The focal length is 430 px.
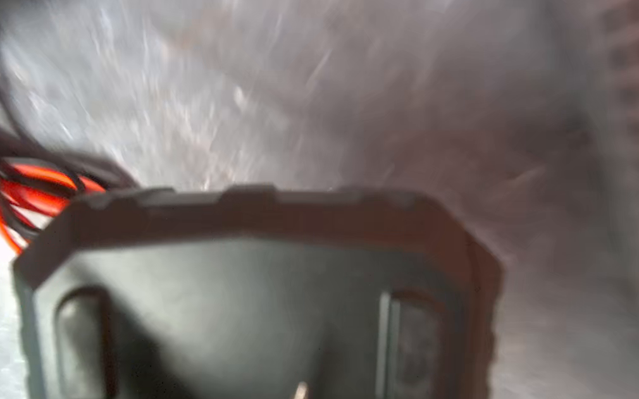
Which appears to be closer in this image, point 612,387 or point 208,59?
point 208,59

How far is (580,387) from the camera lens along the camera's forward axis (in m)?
0.189

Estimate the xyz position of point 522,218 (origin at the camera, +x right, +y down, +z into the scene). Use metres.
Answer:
(0.077, 0.008, 0.180)

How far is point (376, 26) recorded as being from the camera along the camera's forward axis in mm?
166

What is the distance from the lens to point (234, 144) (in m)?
0.161

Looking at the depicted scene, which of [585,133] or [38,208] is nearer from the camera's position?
[38,208]

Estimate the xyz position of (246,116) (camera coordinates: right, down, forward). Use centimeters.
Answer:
(-2.8, -2.8, 16.1)

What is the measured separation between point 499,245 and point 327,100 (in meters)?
0.086

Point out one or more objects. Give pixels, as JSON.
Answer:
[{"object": "black multimeter", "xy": [245, 308]}]

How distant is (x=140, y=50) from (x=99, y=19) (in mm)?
17

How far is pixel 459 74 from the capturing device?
0.172m

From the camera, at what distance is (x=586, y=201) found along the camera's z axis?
183mm

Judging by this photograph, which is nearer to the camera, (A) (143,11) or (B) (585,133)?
(A) (143,11)

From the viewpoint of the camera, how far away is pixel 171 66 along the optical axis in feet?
0.511

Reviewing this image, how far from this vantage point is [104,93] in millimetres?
152

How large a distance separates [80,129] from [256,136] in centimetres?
6.6

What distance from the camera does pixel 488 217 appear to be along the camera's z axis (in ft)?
0.583

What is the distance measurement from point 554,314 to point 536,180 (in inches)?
2.04
